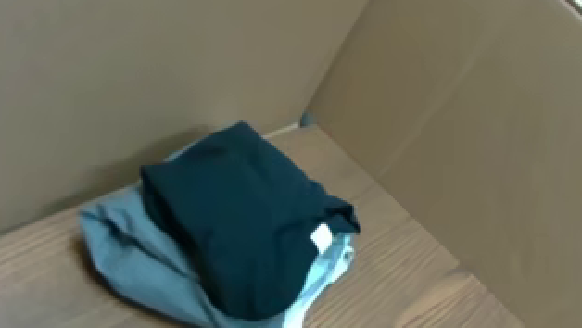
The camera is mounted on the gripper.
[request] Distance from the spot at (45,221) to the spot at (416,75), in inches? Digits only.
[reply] 23.2
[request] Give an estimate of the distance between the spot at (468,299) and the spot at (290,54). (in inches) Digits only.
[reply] 19.4
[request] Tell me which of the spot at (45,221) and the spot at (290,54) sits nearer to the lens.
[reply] spot at (45,221)
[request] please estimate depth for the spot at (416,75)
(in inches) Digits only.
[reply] 38.8
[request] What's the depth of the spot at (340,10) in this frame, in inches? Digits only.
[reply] 37.7
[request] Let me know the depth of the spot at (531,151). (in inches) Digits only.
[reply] 35.1
